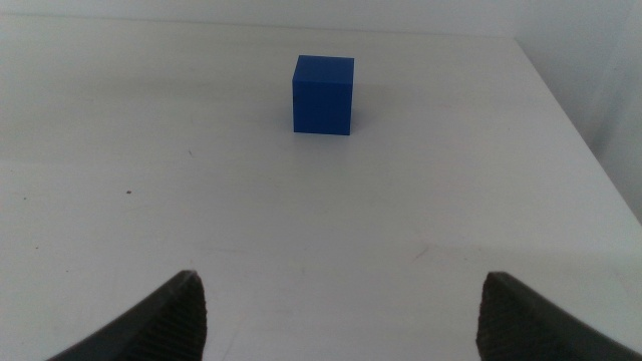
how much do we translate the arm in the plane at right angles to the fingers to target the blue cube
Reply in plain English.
The offset is 0.2 inches to the left and 0.3 inches up.
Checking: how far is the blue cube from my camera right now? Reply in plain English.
Depth: 15.1 inches.
